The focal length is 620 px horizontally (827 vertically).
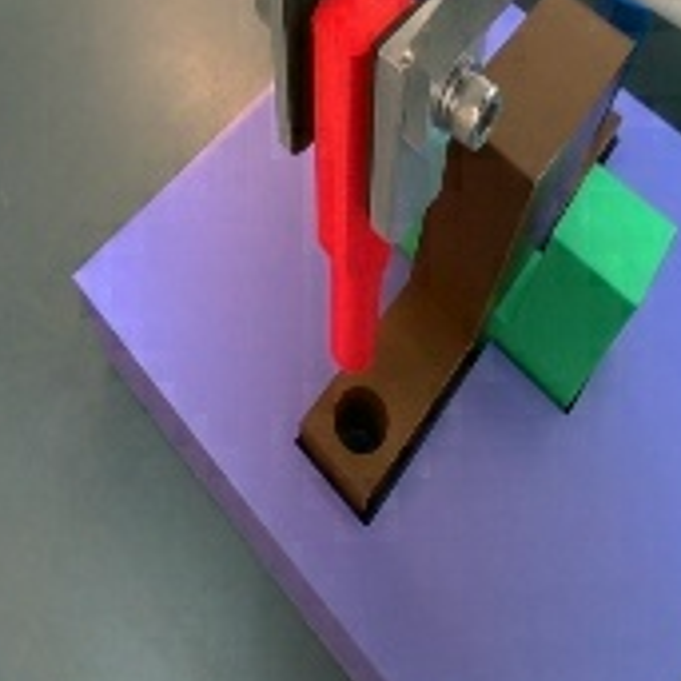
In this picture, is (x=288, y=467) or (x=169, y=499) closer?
(x=288, y=467)

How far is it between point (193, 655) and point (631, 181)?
0.784 ft

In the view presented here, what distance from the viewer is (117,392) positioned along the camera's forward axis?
0.280 metres

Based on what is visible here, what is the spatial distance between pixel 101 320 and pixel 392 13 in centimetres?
16.1

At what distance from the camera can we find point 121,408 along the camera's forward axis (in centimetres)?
27.8

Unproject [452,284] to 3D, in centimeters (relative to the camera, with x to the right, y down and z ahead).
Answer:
(3.9, -1.5, 22.1)

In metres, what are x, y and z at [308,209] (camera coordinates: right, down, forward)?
(-0.013, -0.041, 0.258)

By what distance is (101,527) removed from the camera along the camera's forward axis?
0.851 feet

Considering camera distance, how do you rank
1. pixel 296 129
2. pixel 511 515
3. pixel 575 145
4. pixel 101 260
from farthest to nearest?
1. pixel 101 260
2. pixel 511 515
3. pixel 575 145
4. pixel 296 129

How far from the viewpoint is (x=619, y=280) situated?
0.625 ft

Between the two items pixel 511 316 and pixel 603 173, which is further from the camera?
pixel 511 316

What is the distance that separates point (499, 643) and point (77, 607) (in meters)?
0.161

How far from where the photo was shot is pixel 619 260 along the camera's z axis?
7.60 inches

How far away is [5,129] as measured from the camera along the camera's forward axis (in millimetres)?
327

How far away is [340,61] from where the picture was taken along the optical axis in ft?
0.402

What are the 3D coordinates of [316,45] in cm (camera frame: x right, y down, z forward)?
(-0.5, -4.7, 12.8)

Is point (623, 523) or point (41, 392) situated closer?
point (623, 523)

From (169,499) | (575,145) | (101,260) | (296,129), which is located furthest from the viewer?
(169,499)

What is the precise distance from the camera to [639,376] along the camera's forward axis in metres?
0.242

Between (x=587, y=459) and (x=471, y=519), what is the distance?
4.7 centimetres

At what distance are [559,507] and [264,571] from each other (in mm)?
117

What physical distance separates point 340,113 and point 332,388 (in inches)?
4.01

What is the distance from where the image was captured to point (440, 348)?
228mm
